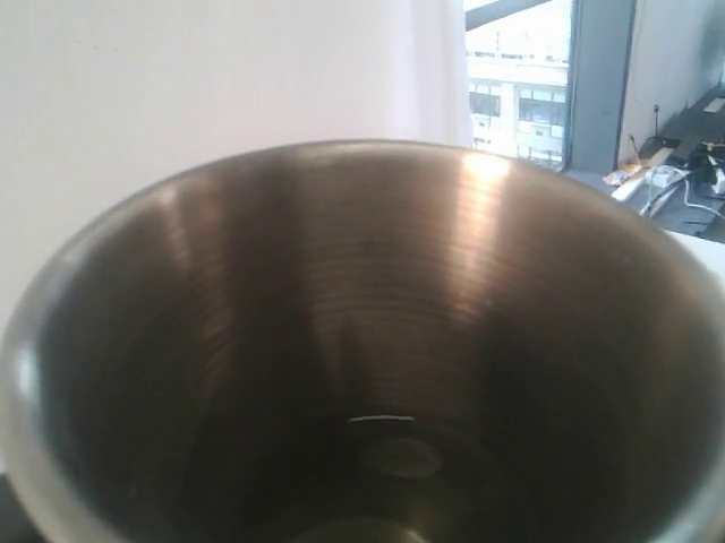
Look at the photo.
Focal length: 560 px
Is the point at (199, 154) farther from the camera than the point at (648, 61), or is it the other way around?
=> the point at (648, 61)
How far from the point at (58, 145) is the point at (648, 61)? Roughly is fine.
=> 2369 mm
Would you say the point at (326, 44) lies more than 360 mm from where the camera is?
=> yes
